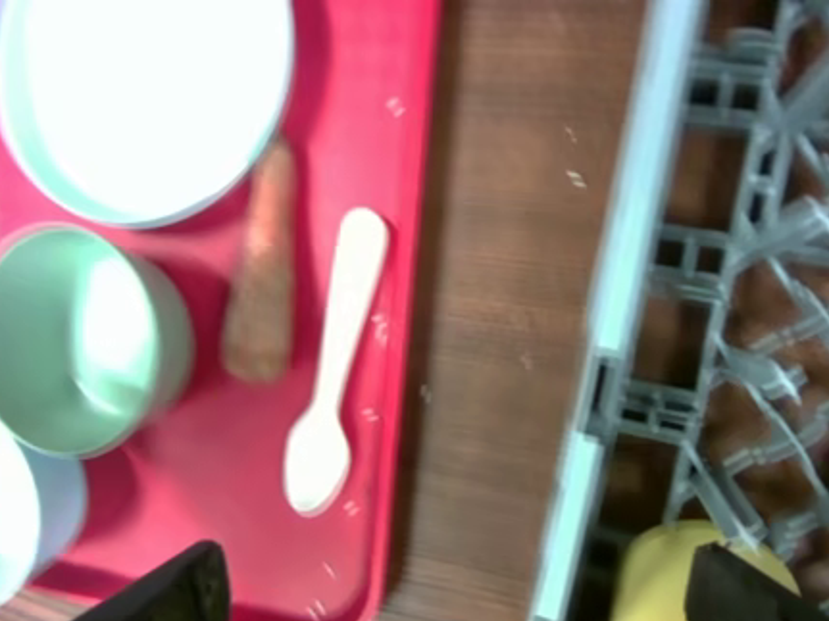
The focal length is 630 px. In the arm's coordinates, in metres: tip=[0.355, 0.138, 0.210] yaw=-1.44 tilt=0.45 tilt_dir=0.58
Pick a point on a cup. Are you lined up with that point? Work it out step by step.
Cup: at (81, 337)
Spot straight below the gripper: (550, 404)
Gap right in the picture ≈ -0.274 m
Gap up in the picture ≈ 0.032 m
Picture right, in the arm's axes = (cos(yaw), sin(yaw)) = (cos(-1.44), sin(-1.44)) = (0.130, -0.991)
Picture up, in the arm's axes = (-sin(yaw), cos(yaw)) = (0.991, 0.130)
Move = gap right × picture right + gap up × picture up = -0.274 × (0.130, -0.991) + 0.032 × (0.991, 0.130) = (-0.004, 0.276) m
New position = tip + move = (0.355, 0.138) + (-0.004, 0.276) = (0.351, 0.414) m
Length of the move = √((-0.004)² + 0.276²) = 0.276 m
Lined up (within 0.02 m)? 0.276 ≥ 0.02, so no
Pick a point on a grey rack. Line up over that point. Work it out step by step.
Grey rack: at (704, 85)
Spot straight below the gripper: (550, 404)
Gap right in the picture ≈ 0.067 m
Gap up in the picture ≈ 0.144 m
Picture right, in the arm's axes = (cos(yaw), sin(yaw)) = (cos(-1.44), sin(-1.44)) = (0.130, -0.991)
Picture up, in the arm's axes = (-sin(yaw), cos(yaw)) = (0.991, 0.130)
Move = gap right × picture right + gap up × picture up = 0.067 × (0.130, -0.991) + 0.144 × (0.991, 0.130) = (0.151, -0.048) m
New position = tip + move = (0.355, 0.138) + (0.151, -0.048) = (0.506, 0.090) m
Length of the move = √(0.151² + (-0.048)²) = 0.158 m
Lined up before the move (within 0.02 m)? 0.158 ≥ 0.02, so no
